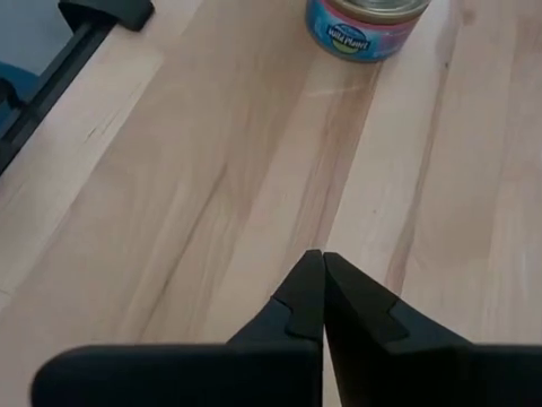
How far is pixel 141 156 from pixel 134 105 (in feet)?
0.122

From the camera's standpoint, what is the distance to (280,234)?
0.207 meters

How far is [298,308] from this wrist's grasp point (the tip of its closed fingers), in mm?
40

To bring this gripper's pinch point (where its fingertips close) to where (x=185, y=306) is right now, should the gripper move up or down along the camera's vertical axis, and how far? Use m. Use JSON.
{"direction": "down", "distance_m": 0.034}

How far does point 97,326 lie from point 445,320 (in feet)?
0.595

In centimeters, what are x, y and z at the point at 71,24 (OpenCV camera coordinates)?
(-13.8, -12.4, 25.9)

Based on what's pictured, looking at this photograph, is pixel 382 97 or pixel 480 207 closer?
pixel 480 207

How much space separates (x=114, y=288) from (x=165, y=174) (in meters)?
0.069

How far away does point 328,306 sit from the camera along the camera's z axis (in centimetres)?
8.9

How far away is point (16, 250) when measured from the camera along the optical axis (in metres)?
0.194

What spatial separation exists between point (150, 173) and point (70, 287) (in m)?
0.073

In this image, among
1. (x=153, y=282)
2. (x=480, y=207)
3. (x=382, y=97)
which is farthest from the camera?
(x=382, y=97)

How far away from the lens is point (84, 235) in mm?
200

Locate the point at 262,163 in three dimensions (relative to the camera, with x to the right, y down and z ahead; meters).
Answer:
(-0.005, -0.024, 0.223)

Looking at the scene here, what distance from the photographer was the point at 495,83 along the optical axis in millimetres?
262

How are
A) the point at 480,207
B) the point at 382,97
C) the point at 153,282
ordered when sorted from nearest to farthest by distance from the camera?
the point at 153,282 < the point at 480,207 < the point at 382,97

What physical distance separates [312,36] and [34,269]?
0.230m

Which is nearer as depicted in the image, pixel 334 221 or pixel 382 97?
pixel 334 221

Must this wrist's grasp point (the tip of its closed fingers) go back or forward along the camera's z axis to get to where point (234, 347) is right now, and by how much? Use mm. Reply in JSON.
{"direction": "back", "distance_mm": 73}

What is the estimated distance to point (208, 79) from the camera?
24.5 centimetres

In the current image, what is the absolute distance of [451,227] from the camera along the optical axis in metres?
0.215

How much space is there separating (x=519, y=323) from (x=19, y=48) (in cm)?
35.1

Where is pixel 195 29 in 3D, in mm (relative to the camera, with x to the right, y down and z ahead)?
(-53, -123, 261)

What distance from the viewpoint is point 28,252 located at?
0.194 m

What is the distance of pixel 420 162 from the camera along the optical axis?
0.758 feet

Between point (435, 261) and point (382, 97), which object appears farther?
point (382, 97)

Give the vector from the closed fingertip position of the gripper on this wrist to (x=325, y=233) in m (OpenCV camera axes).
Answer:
(0.016, -0.002, 0.100)
